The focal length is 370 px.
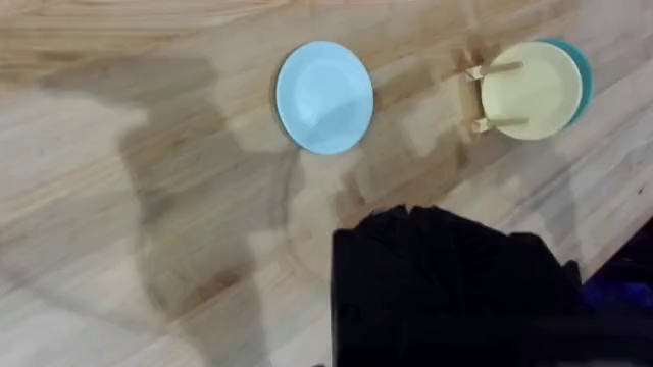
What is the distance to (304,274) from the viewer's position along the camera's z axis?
407 millimetres

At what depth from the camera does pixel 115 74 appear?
307mm

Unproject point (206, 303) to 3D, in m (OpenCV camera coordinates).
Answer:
(-0.113, 0.112, 0.360)

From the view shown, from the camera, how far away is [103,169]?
30.9 cm

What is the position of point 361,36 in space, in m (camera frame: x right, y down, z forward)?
(0.042, -0.167, 0.411)

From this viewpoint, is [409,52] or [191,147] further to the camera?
[409,52]

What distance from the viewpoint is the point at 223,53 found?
13.59 inches

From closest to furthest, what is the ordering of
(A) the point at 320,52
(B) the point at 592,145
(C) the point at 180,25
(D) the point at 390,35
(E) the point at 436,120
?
(C) the point at 180,25, (A) the point at 320,52, (D) the point at 390,35, (E) the point at 436,120, (B) the point at 592,145

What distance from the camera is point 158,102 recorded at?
32.4 centimetres

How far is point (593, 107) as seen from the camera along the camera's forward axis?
2.073ft

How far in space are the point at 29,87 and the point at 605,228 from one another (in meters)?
0.869

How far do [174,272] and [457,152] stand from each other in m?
0.373

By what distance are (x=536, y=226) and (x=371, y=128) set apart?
351 mm

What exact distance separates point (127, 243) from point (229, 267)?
0.094 meters

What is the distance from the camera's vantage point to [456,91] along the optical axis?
484mm

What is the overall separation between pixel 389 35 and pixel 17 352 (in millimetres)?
460

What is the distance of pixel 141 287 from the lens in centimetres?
33.1

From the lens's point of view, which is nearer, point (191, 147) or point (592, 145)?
point (191, 147)

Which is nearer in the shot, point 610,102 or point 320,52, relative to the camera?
point 320,52

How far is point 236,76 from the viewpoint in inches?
13.87

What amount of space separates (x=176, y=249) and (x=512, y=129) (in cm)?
42.0

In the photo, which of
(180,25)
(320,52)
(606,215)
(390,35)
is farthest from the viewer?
(606,215)

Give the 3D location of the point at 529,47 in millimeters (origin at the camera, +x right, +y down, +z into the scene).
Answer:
(238, -162, 431)
